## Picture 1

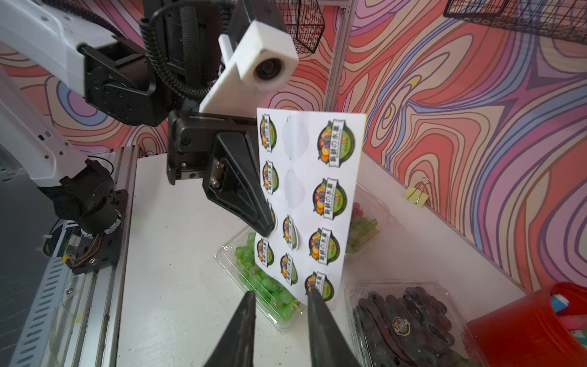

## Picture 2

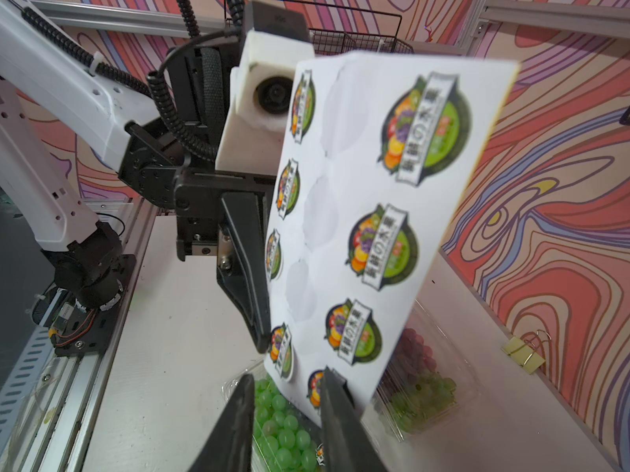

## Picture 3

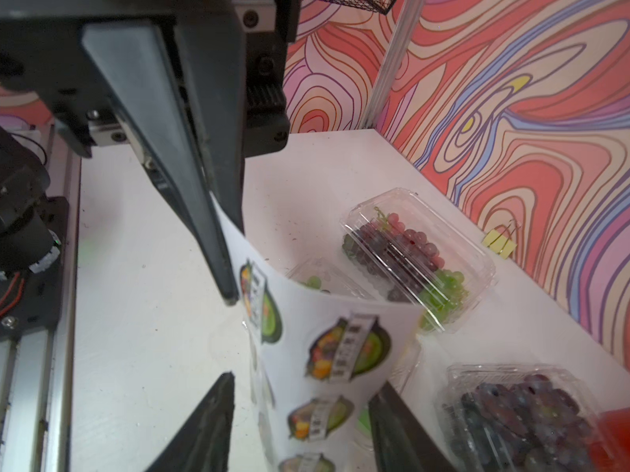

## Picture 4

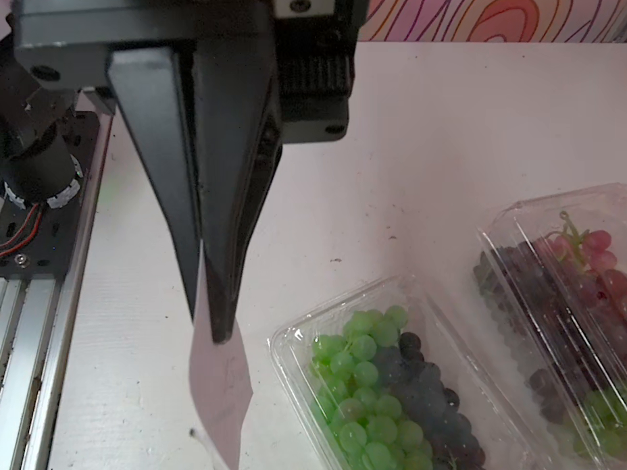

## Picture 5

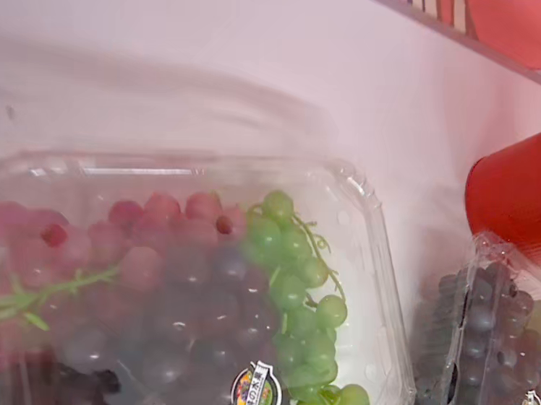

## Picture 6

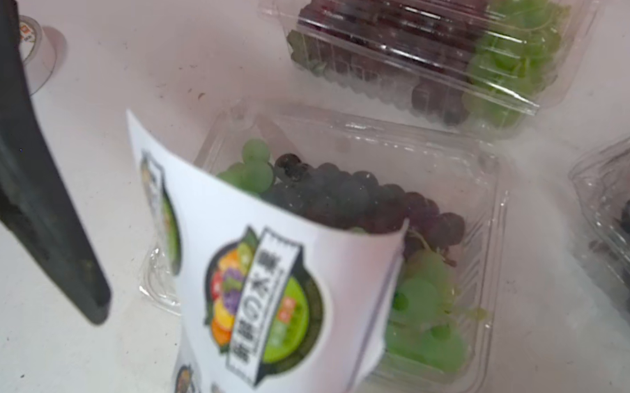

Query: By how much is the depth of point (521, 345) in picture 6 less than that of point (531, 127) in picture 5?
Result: 239mm
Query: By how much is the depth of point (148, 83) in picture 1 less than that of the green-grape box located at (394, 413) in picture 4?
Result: 85mm
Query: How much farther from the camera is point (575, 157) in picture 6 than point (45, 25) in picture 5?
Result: 44mm
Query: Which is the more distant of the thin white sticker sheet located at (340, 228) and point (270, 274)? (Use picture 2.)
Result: Point (270, 274)
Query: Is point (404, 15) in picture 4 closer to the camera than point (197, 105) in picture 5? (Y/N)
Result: N
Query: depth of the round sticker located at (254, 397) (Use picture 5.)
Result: ~225mm
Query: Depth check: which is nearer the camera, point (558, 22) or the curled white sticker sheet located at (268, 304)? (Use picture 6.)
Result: The curled white sticker sheet located at (268, 304)
